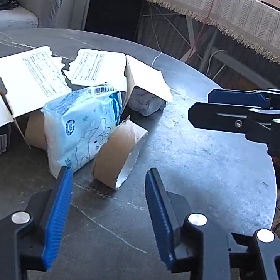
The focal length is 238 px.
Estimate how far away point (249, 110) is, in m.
0.13
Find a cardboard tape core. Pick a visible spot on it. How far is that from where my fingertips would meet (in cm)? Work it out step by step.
Where the fingertips would meet: pixel (108, 175), depth ≈ 13.1 cm
Cardboard tape core: pixel (120, 153), depth ≈ 14.9 cm
Ahead = object depth − fingertip depth = 14.9 − 13.1 = 1.8 cm
Right of the fingertips ≈ 0.8 cm
Down from the fingertips ≈ -1.0 cm
Straight-line distance = √(ahead² + right² + down²) = √(1.8² + 0.8² + (-1.0)²) = 2.2 cm
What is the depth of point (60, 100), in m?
0.15
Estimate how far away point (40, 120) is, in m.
0.17
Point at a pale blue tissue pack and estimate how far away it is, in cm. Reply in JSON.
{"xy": [81, 123], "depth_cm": 15.9}
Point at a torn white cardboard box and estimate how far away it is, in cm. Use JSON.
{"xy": [30, 84], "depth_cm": 17.8}
